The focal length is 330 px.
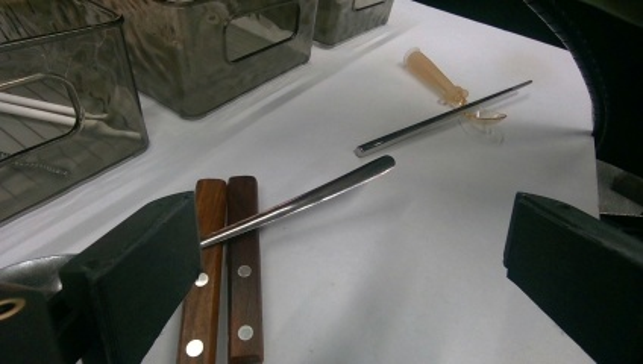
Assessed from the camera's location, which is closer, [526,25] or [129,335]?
[129,335]

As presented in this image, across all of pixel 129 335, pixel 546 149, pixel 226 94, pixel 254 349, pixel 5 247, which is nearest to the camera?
pixel 129 335

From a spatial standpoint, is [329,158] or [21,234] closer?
[21,234]

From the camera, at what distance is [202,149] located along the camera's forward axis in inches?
8.32

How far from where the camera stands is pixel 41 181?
0.517ft

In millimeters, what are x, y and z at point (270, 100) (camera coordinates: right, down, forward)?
(-40, -65, 262)

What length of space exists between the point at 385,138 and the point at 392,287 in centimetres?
11.7

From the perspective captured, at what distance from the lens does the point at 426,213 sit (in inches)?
8.09

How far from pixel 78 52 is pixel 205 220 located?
93 millimetres

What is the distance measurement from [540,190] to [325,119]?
16.8cm

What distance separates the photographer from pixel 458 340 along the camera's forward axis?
5.98 inches

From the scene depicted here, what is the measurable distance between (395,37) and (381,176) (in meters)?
0.254

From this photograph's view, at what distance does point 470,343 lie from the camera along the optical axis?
0.152 m

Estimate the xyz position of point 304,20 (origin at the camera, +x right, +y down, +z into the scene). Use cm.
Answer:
(-1.5, -13.7, 27.7)

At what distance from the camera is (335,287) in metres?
0.160

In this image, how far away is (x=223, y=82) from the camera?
232mm

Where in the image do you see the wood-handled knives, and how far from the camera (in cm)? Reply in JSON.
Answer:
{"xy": [244, 291], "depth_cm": 14.0}

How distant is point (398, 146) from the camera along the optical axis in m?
0.249
